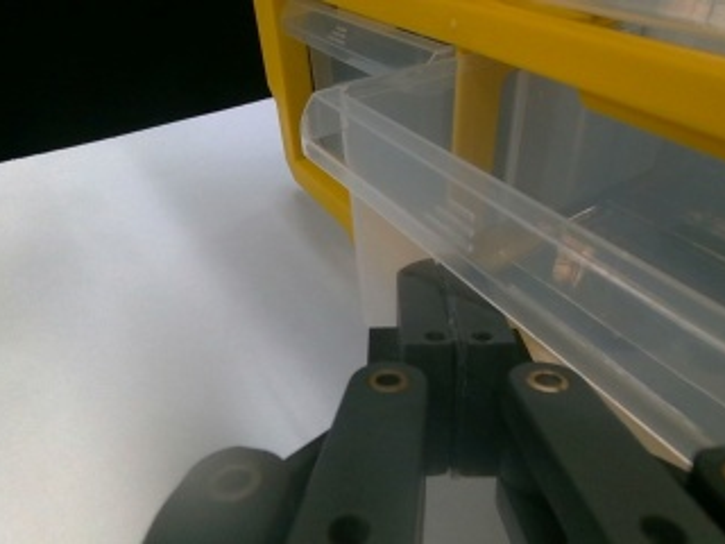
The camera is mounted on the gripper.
I need to know: is pixel <560, 431> nearer the camera than pixel <23, 418> is?
Answer: yep
In terms of distance from the camera, does pixel <134, 196> exceed pixel <447, 418>?
Answer: yep
Say whether pixel <438, 449> is located less than 4 centimeters from the camera that shot this.
Answer: nope
I need to know which is nearer the camera, pixel <320, 286> or pixel <431, 384>.
Answer: pixel <431, 384>
distance pixel <23, 418> and pixel <134, 196>
In centimetres, please.
Answer: 15.0
What distance is there between pixel <560, 431> and pixel <431, 384> (centimetres)?
Answer: 2.3
